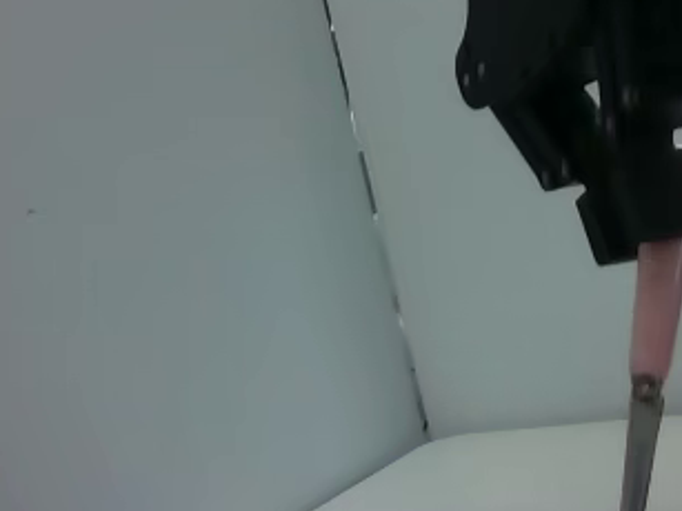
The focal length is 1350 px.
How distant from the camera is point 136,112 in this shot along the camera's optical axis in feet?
2.444

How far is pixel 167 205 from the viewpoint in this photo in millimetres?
755

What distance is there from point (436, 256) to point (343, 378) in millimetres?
110

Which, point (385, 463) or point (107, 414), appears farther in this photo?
point (385, 463)

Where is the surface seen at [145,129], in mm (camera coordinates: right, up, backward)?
(-109, 70, -750)

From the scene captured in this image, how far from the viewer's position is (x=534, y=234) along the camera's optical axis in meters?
0.873

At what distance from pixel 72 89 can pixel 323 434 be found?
0.905 feet

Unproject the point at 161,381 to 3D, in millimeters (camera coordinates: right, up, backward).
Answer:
(-97, -68, -729)

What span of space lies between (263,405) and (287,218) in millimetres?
123

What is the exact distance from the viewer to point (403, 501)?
795mm

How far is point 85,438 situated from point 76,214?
0.115 metres

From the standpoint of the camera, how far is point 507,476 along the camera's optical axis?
2.587 feet

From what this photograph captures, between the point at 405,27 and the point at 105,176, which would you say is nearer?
the point at 105,176

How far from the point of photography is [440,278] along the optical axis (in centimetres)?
92.0

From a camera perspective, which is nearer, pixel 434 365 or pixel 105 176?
pixel 105 176

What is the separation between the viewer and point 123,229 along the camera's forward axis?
72.2 cm

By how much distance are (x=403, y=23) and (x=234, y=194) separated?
183 mm

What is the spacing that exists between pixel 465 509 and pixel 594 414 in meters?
0.169

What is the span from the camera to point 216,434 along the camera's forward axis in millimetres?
761

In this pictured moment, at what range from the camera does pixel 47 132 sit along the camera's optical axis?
27.01 inches

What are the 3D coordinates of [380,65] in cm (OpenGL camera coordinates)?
(2.7, 12.9, -91.4)
